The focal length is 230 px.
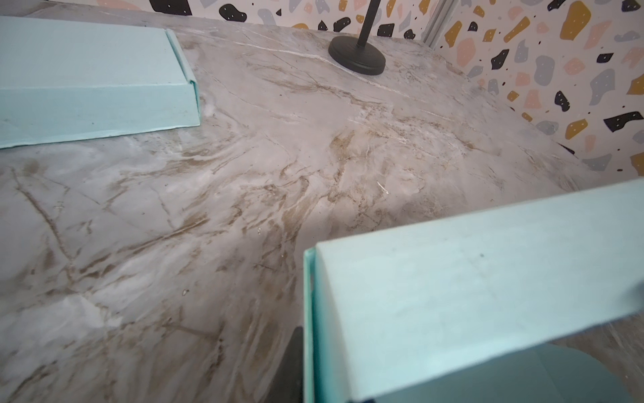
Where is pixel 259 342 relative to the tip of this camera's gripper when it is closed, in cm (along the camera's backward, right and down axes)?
(-4.9, -3.6, 2.6)

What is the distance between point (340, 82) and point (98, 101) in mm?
308

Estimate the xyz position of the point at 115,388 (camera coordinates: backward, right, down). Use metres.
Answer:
(-0.116, -0.104, 0.085)

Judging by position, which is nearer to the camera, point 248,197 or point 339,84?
point 248,197

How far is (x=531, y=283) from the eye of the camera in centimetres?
6.3

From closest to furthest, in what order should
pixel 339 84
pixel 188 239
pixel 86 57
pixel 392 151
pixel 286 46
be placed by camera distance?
1. pixel 188 239
2. pixel 86 57
3. pixel 392 151
4. pixel 339 84
5. pixel 286 46

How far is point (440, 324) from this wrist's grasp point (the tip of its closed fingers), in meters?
0.055

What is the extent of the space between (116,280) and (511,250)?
20.3 cm

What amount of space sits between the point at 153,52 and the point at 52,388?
24.9cm

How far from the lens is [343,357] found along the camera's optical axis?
0.171 feet

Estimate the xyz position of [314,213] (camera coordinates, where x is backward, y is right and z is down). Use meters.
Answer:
(-0.210, -0.004, 0.001)

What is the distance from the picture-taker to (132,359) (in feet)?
0.407

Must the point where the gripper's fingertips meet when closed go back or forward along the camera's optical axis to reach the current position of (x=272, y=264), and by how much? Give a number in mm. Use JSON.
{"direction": "forward", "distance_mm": 79}

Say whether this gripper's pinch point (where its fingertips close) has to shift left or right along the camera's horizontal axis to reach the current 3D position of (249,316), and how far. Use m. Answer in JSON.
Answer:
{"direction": "left", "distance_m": 0.044}

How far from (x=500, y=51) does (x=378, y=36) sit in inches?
12.10

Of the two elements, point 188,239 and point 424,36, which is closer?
point 188,239

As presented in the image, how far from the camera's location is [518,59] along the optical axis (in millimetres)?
545

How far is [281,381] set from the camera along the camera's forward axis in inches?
2.61

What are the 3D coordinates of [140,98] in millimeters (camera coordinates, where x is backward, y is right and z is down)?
(-193, -152, -90)

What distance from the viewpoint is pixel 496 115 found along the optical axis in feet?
1.535

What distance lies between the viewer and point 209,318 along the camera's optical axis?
0.472ft

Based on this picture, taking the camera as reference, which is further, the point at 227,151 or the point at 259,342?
the point at 227,151

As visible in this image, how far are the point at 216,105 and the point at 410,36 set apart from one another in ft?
2.175

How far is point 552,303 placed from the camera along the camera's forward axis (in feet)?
0.193

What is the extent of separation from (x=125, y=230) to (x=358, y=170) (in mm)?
215

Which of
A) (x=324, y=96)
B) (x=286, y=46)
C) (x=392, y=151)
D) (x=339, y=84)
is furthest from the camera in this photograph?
(x=286, y=46)

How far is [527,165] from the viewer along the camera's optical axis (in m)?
0.377
